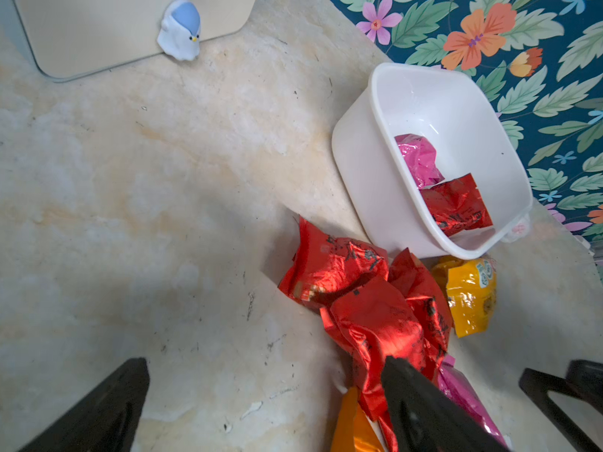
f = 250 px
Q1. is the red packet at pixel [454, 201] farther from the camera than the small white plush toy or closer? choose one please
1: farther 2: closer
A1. 1

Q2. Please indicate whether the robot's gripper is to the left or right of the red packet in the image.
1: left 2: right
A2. 1

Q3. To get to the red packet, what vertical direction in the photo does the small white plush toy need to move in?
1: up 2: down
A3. 2

